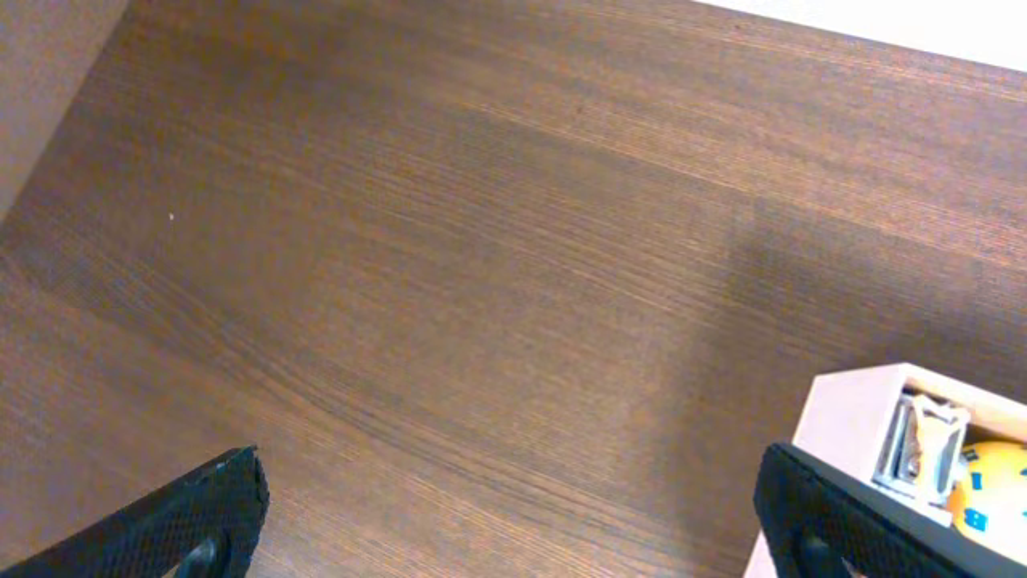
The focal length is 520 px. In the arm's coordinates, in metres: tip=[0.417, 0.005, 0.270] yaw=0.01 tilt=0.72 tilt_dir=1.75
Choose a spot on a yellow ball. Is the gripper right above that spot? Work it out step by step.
Yellow ball: at (989, 495)
Going straight down, the gripper lands at: (571, 436)
Error right in the image ≈ 0.219 m
Error up in the image ≈ -0.026 m
Image right, in the arm's axes = (cos(yaw), sin(yaw)) = (cos(0.01), sin(0.01)) = (1.000, 0.010)
Image up, in the arm's axes = (-sin(yaw), cos(yaw)) = (-0.010, 1.000)
Move = error right · image right + error up · image up = 0.219 · (1.000, 0.010) + (-0.026) · (-0.010, 1.000) = (0.219, -0.024) m
New position = tip + move = (0.417, 0.005) + (0.219, -0.024) = (0.636, -0.019) m
Length of the move = √(0.219² + (-0.024)²) = 0.220 m
Lined up (within 0.02 m)? 0.220 ≥ 0.02, so no
